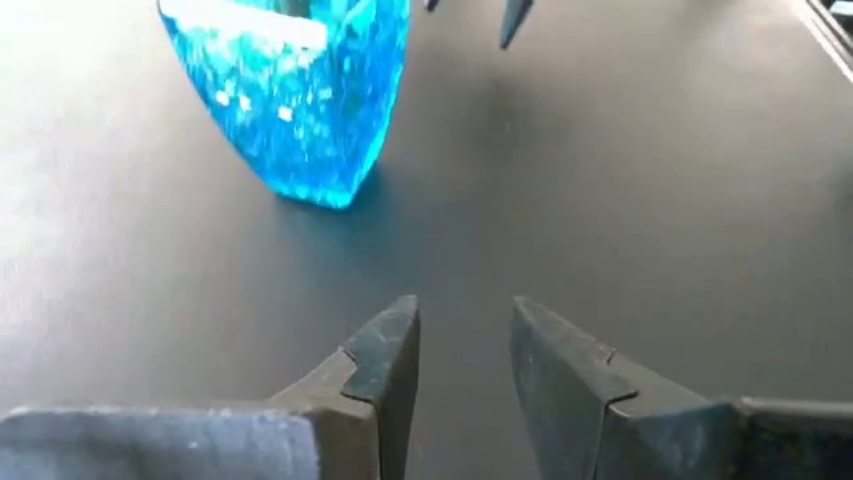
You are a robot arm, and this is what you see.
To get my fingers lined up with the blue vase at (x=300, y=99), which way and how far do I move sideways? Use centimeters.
5 cm to the left
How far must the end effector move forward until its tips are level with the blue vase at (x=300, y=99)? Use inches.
2 in
